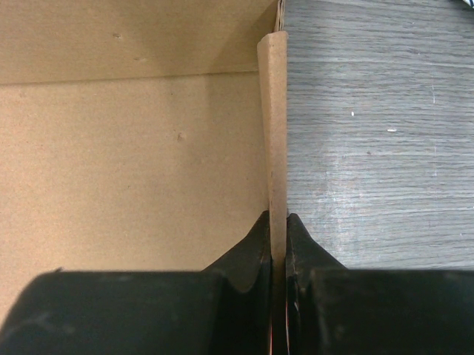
Please say distance from gripper finger tip until the plain brown corrugated cardboard box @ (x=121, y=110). I need it in millimetres. Format: JSON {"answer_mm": 83}
